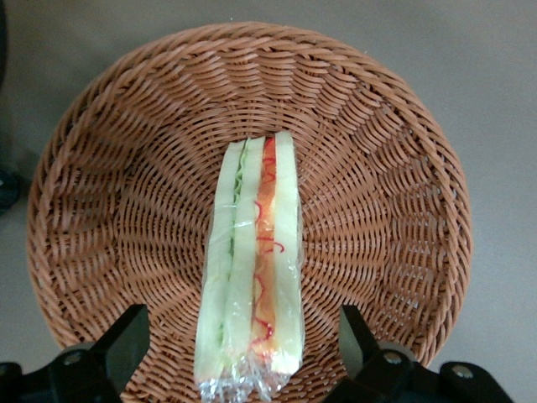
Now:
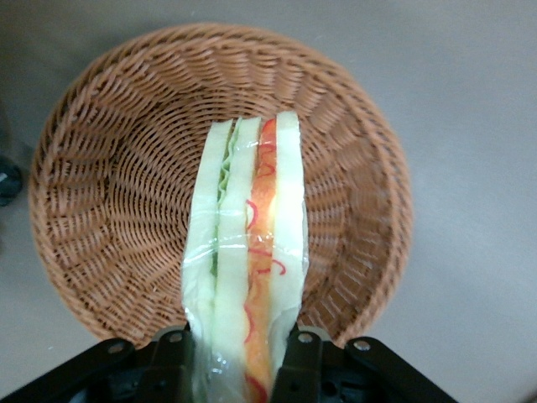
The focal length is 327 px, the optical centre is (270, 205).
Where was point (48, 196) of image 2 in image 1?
[51, 207]
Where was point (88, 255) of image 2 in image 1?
[89, 280]
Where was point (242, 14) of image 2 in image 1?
[285, 23]
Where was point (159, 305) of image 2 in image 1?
[165, 342]
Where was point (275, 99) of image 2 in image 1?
[315, 113]
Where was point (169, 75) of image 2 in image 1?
[204, 80]
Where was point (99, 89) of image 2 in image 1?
[125, 88]
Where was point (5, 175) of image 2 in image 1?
[1, 182]
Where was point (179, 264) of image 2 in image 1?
[193, 293]
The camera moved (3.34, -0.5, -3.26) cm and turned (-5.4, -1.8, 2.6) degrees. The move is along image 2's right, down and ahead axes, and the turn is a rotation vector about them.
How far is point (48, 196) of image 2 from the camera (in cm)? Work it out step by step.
In image 1: (51, 207)
Lens distortion: small
Without the rotation = (51, 207) rotated by (5.4, 1.8, -2.6) degrees = (65, 186)
Disparity in x = 65 - 48 = 17 px
Pixels from centre = 65 - 270 = -205 px
Depth = (focal length * move right - pixels from centre * move ahead) / disparity = (327 * 3.34 - (-205) * (-3.26)) / 17 = (1092.18 - 668.3) / 17 = 423.88 / 17 = 24.9 cm
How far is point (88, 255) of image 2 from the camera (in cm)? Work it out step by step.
In image 1: (89, 280)
Lens distortion: small
Without the rotation = (89, 280) rotated by (5.4, 1.8, -2.6) degrees = (108, 255)
Disparity in x = 108 - 88 = 20 px
Pixels from centre = 108 - 270 = -162 px
Depth = (focal length * move right - pixels from centre * move ahead) / disparity = (327 * 3.34 - (-162) * (-3.26)) / 20 = (1092.18 - 528.12) / 20 = 564.06 / 20 = 28.2 cm
